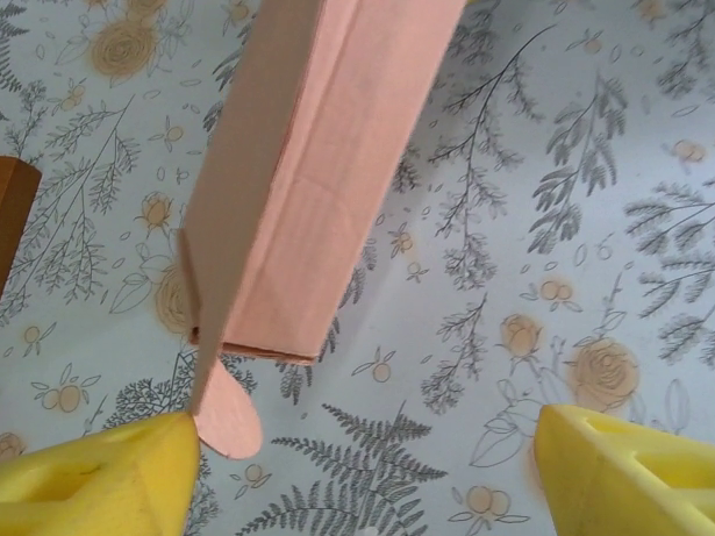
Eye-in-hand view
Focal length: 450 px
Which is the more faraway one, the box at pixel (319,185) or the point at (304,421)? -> The point at (304,421).
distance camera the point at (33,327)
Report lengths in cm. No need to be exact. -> 24 cm.
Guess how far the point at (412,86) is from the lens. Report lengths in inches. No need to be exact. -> 5 in.
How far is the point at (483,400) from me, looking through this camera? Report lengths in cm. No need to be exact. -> 20 cm.
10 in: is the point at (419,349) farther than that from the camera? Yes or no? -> No.
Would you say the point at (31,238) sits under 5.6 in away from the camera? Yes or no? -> No.
